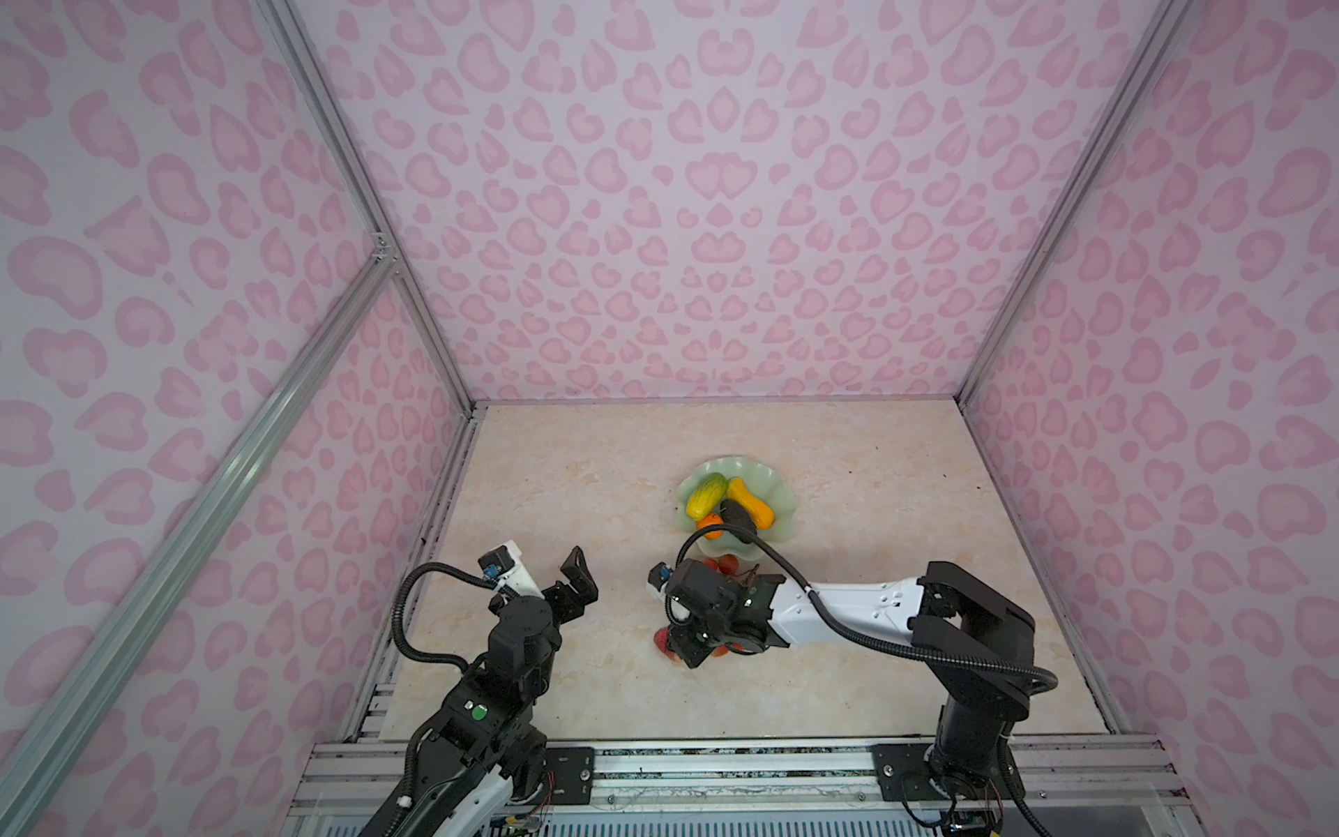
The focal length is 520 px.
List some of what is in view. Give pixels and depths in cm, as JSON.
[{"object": "diagonal aluminium frame bar", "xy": [309, 358], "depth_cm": 74.7}]
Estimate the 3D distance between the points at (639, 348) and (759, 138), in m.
0.478
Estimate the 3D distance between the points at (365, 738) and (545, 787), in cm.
31.5
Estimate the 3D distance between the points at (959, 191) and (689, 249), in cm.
48.1
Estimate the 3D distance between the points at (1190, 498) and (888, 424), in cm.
54.1
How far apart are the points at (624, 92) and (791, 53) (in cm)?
25.5
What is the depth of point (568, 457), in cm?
113.9
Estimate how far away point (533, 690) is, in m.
0.618
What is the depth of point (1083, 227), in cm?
89.8
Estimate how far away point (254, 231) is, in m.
0.684
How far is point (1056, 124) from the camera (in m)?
0.826
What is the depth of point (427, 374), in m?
1.124
